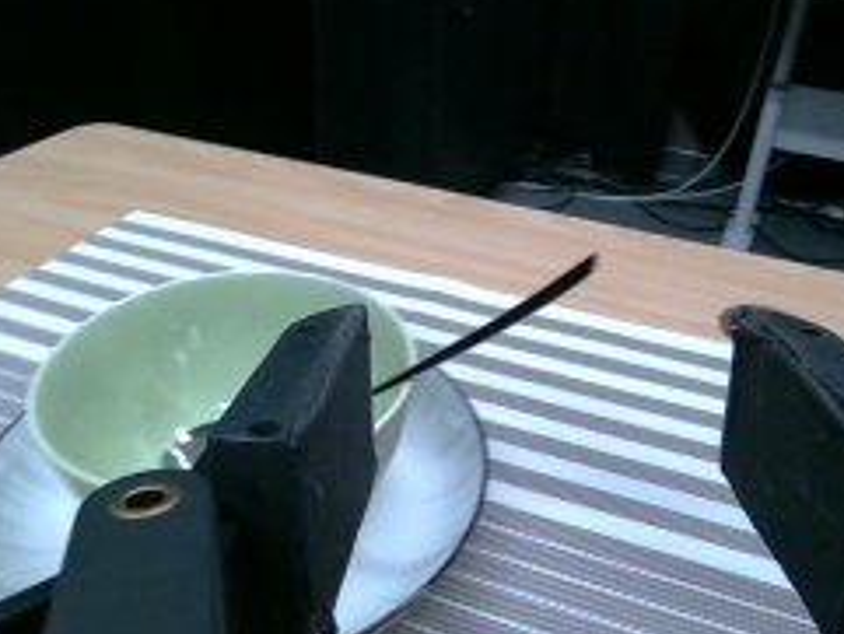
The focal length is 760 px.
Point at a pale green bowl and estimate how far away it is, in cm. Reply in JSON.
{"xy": [141, 376], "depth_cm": 28.3}
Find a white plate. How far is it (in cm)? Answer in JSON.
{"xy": [19, 506], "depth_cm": 26.8}
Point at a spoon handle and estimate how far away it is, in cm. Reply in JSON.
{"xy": [565, 281], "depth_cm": 21.6}
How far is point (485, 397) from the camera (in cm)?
35.7
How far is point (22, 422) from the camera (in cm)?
28.6
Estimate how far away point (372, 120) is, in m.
1.577
